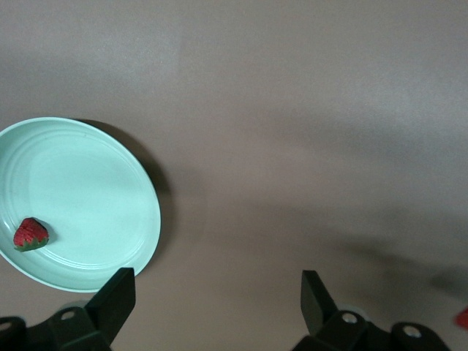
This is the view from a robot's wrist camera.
Query: To measure how far the red strawberry at (31,235) is from the gripper, holding the tape's zero end at the gripper, which way would the tape run as seen from the camera, left or right?
Result: left
Query: After spinning the image a half circle, would the pale mint-green plate at (69,175) lie right or left of centre?
Result: right
